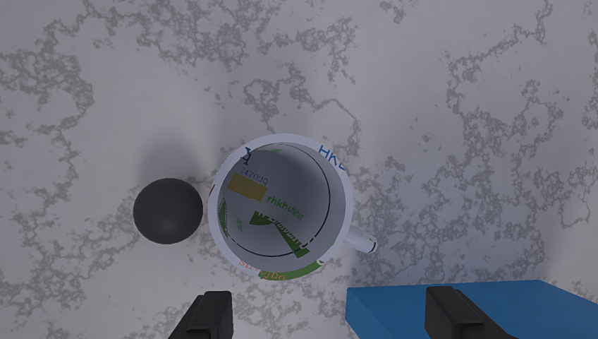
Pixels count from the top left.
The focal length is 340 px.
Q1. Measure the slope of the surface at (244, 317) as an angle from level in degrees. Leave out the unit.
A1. 0

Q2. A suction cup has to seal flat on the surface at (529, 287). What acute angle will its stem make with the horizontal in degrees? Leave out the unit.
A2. 0

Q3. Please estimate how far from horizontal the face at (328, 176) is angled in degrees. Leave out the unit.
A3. 87

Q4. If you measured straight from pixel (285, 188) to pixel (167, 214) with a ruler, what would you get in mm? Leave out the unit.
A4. 80

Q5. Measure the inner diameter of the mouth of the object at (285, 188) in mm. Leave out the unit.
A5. 62

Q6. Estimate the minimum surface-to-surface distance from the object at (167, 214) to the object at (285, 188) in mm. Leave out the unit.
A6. 8

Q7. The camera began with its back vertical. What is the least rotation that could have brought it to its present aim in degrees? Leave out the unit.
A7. 75

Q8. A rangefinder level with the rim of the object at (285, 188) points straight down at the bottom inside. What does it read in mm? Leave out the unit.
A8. 74

